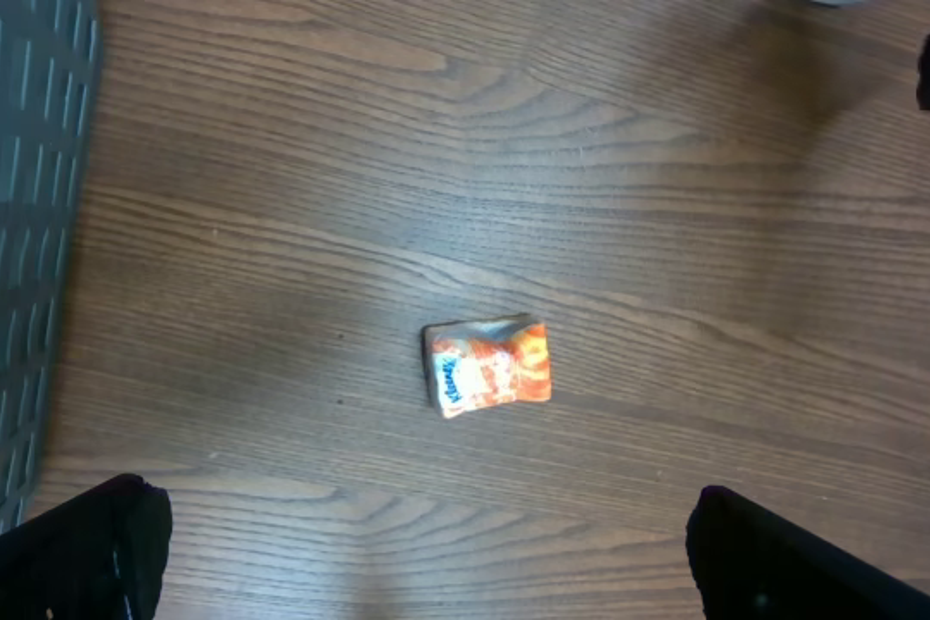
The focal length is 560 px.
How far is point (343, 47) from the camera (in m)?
0.335
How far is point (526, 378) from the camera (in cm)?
34.5
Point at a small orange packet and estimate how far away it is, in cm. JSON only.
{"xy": [486, 355], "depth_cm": 34.1}
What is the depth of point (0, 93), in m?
0.203
